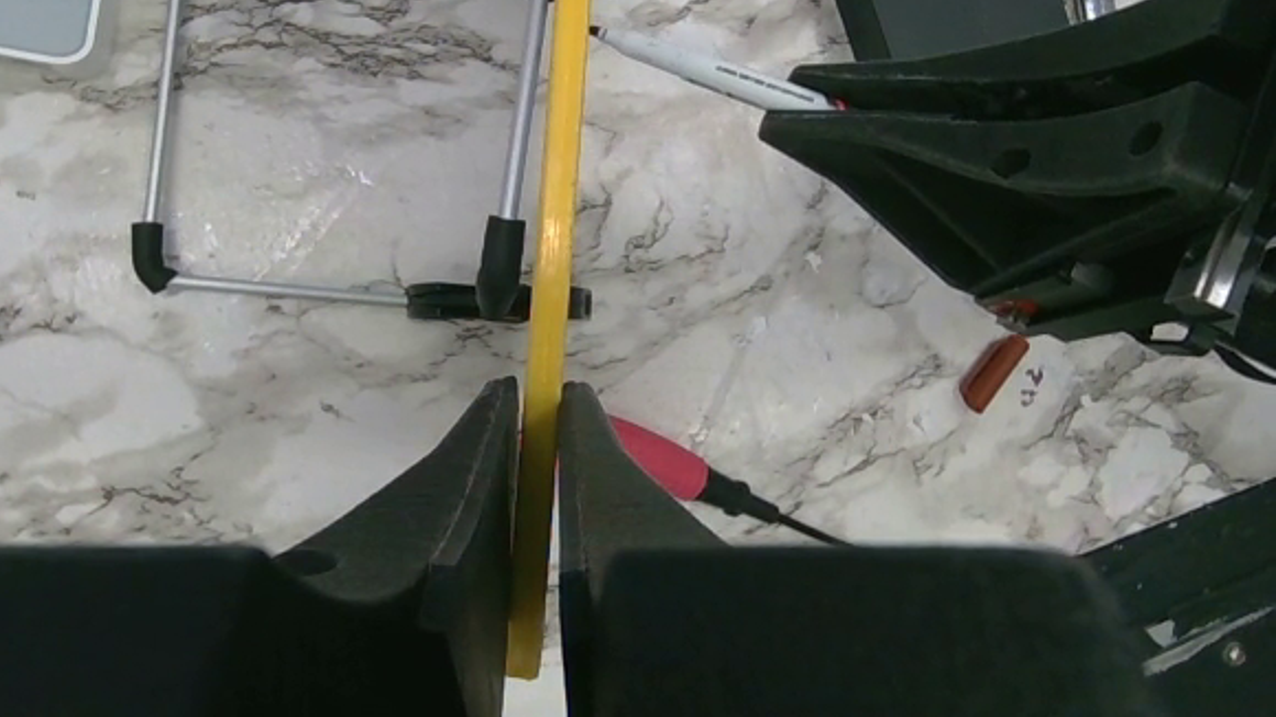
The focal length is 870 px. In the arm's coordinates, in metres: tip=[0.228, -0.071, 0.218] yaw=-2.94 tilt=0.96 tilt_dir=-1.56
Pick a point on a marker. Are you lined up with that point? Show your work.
Marker: at (764, 93)
Spot straight below the gripper: (540, 401)
Gap right in the image ~ 0.087 m
Gap up in the image ~ 0.085 m
Image right, in the arm's axes = (cos(yaw), sin(yaw)) = (cos(-2.94), sin(-2.94)) = (-0.980, -0.200)
Image up, in the arm's axes = (-sin(yaw), cos(yaw)) = (0.200, -0.980)
Move = gap right * image right + gap up * image up = 0.087 * (-0.980, -0.200) + 0.085 * (0.200, -0.980) = (-0.068, -0.101) m
Goal = tip + move = (0.228, -0.071) + (-0.068, -0.101) = (0.160, -0.172) m
Length of the move = sqrt((-0.068)**2 + (-0.101)**2) = 0.122 m
Lined up (within 0.02 m)? 0.122 >= 0.02, so no
